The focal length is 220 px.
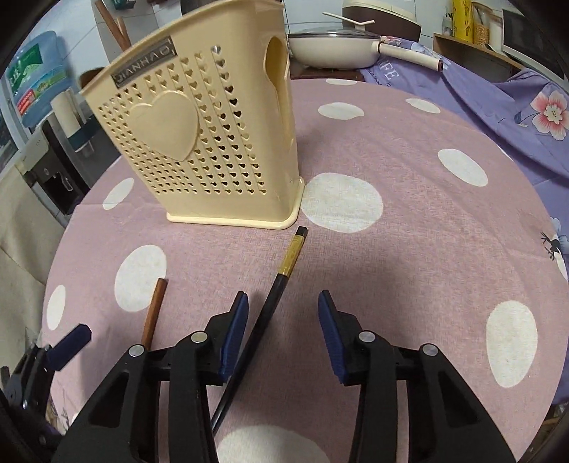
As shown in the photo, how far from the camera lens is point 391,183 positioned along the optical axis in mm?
180

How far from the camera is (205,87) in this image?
0.081 meters

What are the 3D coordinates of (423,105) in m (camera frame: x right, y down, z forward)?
(0.258, -0.250, 0.288)

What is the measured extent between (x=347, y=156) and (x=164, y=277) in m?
0.211

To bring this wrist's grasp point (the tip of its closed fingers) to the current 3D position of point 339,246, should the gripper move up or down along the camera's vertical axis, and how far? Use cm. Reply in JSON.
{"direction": "up", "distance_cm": 3.2}

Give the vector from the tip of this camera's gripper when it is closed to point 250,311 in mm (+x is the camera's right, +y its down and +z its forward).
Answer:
(-23, 10, 7)

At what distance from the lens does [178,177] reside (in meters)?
0.147

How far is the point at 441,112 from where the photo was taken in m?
0.271

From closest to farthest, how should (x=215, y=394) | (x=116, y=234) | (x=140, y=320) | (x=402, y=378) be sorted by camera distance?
(x=402, y=378), (x=215, y=394), (x=140, y=320), (x=116, y=234)

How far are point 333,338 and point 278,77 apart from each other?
146 millimetres

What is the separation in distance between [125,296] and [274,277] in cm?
14.1

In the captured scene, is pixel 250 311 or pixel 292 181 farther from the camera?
pixel 292 181

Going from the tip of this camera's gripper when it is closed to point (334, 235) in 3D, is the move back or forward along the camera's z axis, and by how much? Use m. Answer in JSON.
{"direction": "forward", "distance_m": 0.029}

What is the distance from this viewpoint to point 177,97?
0.279 ft

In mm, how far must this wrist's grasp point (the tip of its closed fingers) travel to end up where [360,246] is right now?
65

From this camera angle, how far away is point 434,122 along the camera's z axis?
0.246 meters

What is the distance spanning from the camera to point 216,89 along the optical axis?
3.22 inches

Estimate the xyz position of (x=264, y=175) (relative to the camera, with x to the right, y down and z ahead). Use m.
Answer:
(-0.012, -0.039, 0.129)

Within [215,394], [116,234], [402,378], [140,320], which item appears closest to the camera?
[402,378]

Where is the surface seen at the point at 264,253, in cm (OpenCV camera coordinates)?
(-1.4, 1.0, 16.0)

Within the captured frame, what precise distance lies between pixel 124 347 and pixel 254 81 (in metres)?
0.204

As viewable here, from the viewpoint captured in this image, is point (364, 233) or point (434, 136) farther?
point (434, 136)

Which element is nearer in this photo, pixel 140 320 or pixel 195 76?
pixel 195 76

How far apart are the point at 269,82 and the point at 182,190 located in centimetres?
11.0

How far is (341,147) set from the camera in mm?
222

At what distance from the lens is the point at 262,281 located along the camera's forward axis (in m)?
0.147

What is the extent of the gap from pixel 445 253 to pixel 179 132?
198mm
